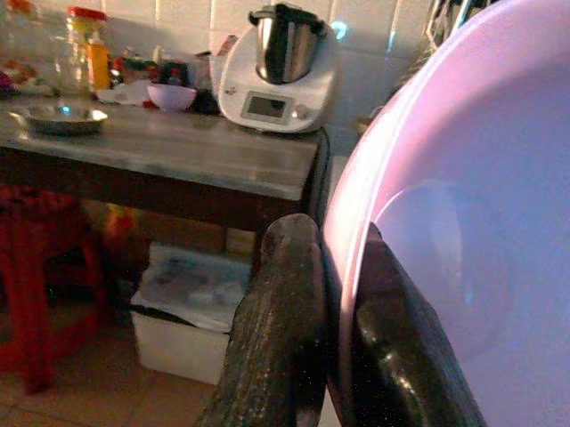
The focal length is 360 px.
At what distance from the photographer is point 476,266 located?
13.1 centimetres

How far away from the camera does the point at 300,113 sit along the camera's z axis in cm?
88.7

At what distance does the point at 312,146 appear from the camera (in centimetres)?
85.9

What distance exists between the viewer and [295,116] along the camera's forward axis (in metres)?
0.888

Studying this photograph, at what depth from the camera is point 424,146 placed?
0.372ft

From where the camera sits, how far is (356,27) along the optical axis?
108.2 centimetres

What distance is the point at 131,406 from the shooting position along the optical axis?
3.098ft

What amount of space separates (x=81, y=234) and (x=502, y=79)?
3.586 feet

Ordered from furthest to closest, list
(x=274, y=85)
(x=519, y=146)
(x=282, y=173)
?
(x=274, y=85) → (x=282, y=173) → (x=519, y=146)

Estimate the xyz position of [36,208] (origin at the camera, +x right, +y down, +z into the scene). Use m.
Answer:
(-0.630, 0.001, 0.918)

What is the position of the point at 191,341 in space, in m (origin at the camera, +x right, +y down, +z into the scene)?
(-0.250, 0.354, 0.963)

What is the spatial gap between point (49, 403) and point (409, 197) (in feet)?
3.755

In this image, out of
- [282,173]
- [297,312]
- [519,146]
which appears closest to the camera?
[297,312]

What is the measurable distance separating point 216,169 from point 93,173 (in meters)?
0.213

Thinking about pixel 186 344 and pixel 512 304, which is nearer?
pixel 512 304

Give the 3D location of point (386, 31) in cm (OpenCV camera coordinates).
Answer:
(29.9, -52.3, 107.4)

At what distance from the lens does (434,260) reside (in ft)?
0.416

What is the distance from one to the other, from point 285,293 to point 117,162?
57.1cm

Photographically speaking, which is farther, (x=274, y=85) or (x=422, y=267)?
(x=274, y=85)

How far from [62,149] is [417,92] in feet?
2.074

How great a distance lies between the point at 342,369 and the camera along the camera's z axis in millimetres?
64

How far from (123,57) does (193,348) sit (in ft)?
2.819

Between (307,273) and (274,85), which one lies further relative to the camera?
(274,85)
